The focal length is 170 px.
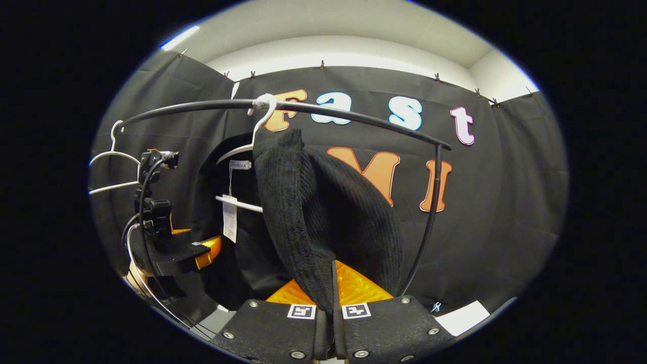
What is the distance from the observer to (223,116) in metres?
0.939

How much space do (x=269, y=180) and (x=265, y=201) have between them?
0.021 meters

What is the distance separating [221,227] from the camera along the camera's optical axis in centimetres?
26.1

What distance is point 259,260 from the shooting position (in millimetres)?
236

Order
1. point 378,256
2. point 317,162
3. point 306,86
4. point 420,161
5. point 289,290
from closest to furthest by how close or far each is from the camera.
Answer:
point 289,290, point 378,256, point 317,162, point 420,161, point 306,86

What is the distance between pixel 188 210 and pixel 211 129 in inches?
24.48

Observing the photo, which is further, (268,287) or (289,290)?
(268,287)

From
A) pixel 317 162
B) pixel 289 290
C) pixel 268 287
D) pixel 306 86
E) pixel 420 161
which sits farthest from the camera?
pixel 306 86

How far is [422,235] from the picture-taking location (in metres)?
0.754

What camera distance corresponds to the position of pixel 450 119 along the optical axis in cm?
67.9

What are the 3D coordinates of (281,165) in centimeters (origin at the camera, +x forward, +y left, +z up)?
(13.2, 3.7, 1.9)

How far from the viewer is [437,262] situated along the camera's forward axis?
0.728 metres

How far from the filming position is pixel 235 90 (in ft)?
3.310

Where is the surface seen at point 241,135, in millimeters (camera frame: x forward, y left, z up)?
(225, 135, 92)

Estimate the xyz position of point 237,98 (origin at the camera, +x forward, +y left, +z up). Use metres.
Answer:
(1.001, 0.727, 0.822)

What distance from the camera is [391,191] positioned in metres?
0.774

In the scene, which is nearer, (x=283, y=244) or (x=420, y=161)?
(x=283, y=244)

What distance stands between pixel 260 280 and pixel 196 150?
0.967m

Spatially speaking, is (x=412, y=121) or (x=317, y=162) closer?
(x=317, y=162)

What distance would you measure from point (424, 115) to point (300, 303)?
1.029m

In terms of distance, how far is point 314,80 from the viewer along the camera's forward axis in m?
0.866

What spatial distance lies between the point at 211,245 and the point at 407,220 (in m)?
0.853
